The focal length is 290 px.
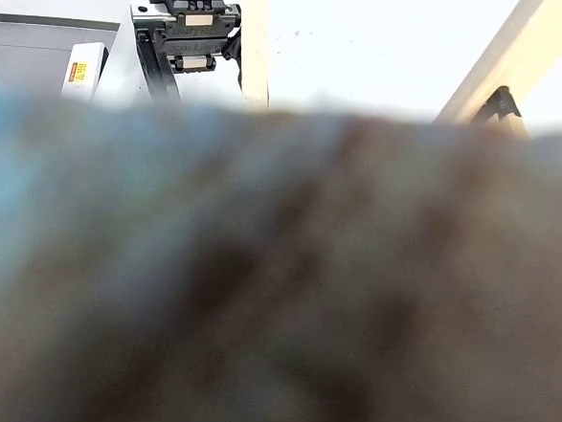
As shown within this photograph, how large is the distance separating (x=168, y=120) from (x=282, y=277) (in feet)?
0.23

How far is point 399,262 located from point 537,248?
0.125 feet

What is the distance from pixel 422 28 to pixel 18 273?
609 millimetres

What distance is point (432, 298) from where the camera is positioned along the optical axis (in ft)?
0.22

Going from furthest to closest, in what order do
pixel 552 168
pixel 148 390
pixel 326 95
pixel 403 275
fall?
pixel 326 95
pixel 552 168
pixel 403 275
pixel 148 390

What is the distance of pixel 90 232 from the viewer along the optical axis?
0.236 ft

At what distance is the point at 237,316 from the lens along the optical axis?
61 mm

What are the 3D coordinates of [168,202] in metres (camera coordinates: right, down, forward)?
(-0.032, -0.002, 0.080)

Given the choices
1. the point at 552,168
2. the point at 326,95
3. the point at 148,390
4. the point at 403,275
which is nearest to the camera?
the point at 148,390

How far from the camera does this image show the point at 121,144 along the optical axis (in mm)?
92

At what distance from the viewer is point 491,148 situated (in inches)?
4.08

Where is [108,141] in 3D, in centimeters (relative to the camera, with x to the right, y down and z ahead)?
(-5.6, -2.3, 9.2)

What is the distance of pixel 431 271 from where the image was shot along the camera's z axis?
72mm

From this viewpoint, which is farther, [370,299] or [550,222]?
[550,222]

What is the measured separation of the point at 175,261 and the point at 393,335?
0.168 ft

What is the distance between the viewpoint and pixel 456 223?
3.26 inches

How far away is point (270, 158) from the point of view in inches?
3.68

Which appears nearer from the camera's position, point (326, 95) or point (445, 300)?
point (445, 300)

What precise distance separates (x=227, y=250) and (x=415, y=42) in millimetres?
534

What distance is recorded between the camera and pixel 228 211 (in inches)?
3.13

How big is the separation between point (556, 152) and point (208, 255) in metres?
0.12

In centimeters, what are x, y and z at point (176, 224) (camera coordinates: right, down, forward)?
(-2.8, 0.4, 7.5)

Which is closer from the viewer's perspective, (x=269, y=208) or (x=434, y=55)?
(x=269, y=208)
